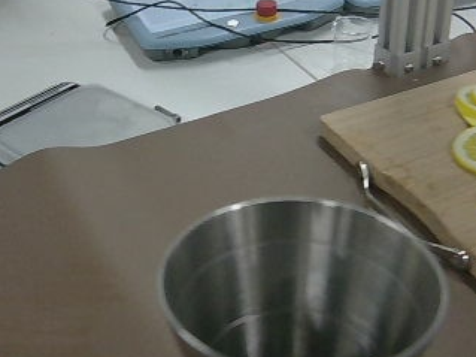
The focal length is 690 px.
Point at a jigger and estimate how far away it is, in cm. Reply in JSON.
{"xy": [303, 305], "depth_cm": 18.5}
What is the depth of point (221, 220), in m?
0.177
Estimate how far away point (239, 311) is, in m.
0.183
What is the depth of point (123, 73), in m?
0.883
